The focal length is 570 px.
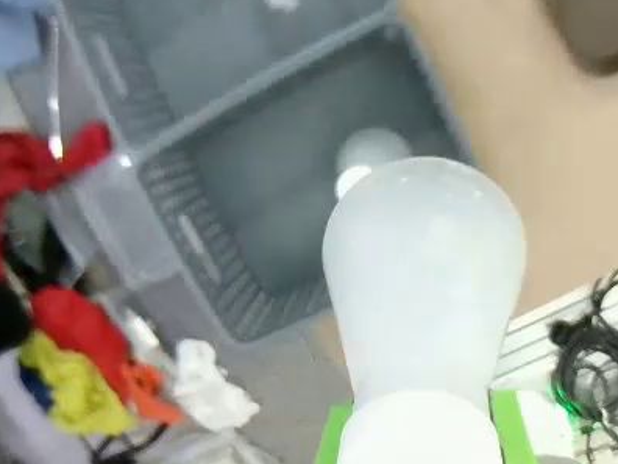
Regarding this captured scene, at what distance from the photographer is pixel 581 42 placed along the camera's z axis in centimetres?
54.4

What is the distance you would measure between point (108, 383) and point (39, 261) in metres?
0.427

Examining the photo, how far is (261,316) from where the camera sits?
0.641m

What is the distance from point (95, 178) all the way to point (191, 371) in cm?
67.2

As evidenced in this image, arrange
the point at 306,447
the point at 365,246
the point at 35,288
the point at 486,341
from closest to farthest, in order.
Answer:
1. the point at 486,341
2. the point at 365,246
3. the point at 35,288
4. the point at 306,447

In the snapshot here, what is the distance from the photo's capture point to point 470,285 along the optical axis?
0.160m

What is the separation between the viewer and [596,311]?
0.731 metres

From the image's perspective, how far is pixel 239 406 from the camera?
177.9 centimetres

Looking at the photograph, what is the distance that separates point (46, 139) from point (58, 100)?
0.136m

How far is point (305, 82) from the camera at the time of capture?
24.04 inches

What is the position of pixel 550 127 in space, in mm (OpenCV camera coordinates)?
(262, -119, 580)

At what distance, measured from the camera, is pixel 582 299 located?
0.743 m

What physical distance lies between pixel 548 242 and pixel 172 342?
142.1 centimetres

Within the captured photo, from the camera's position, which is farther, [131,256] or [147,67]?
[131,256]

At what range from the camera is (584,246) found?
0.604m

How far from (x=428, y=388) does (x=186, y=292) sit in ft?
5.460

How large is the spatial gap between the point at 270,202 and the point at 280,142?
0.231ft

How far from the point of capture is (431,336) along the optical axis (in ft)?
0.457

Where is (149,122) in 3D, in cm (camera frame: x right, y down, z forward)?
(-17.9, -12.2, 60.9)

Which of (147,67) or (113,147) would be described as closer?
(147,67)

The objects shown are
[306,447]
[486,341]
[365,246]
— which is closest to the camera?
[486,341]

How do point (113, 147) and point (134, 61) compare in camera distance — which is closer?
point (134, 61)

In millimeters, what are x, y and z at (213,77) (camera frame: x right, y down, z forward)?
(-113, -179, 637)
